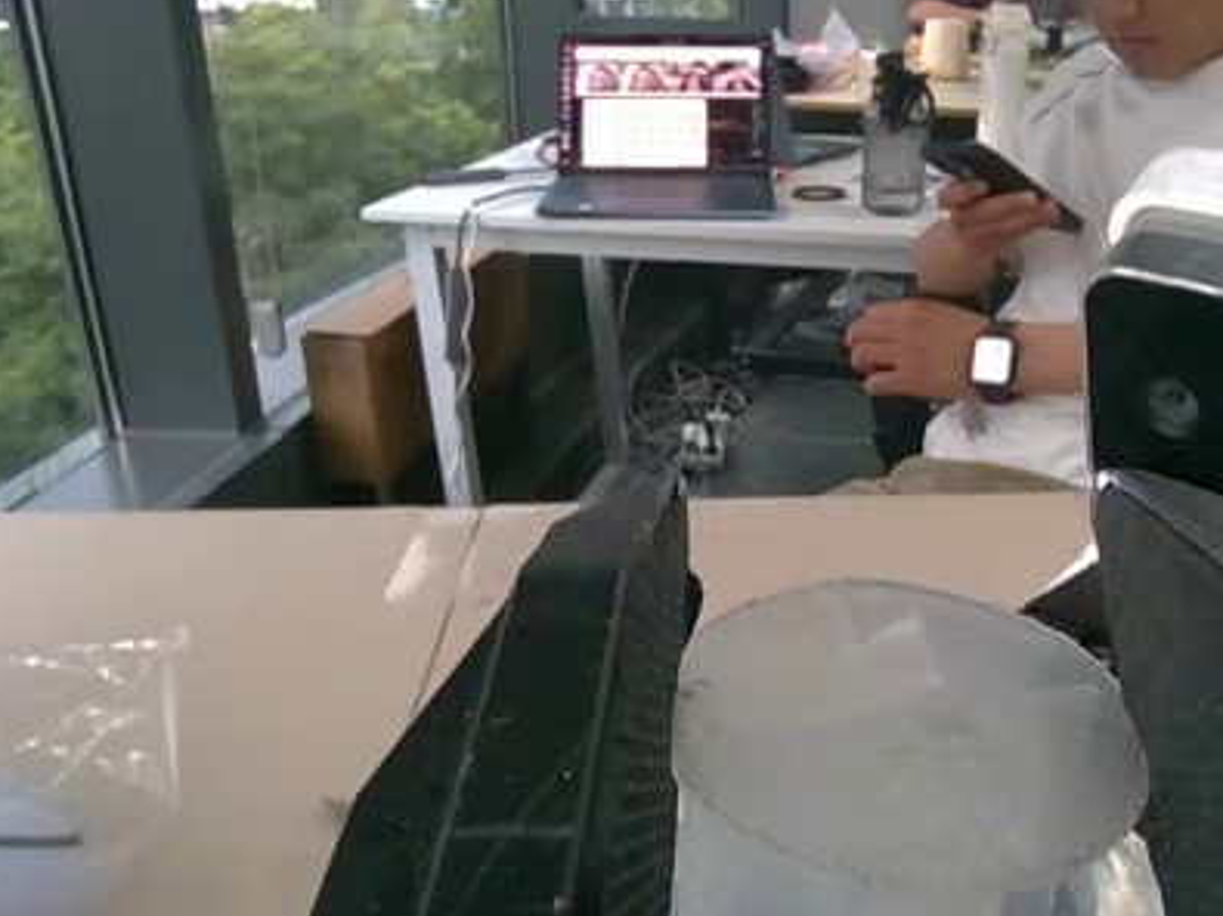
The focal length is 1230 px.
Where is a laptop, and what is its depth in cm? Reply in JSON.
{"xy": [664, 119], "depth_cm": 151.6}
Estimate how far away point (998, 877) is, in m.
0.093
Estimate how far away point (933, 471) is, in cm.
102.1
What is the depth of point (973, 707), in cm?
11.8
